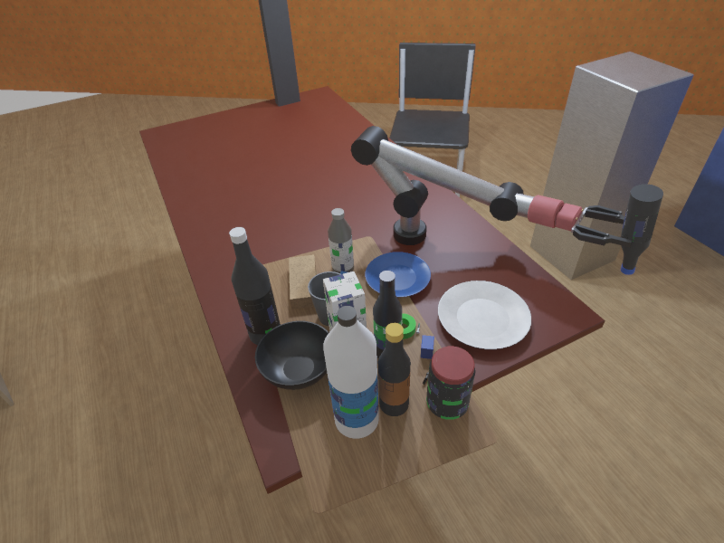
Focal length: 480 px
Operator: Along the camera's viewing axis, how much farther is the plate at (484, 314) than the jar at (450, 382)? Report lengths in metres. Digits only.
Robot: 0.279
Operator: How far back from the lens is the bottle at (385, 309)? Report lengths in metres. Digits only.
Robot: 0.952
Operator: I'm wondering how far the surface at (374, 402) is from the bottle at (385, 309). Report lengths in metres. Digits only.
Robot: 0.181
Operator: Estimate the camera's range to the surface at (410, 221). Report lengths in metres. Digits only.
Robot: 1.306
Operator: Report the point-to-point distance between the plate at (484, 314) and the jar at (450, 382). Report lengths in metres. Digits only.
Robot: 0.323
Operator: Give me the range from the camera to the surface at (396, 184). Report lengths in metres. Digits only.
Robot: 1.246
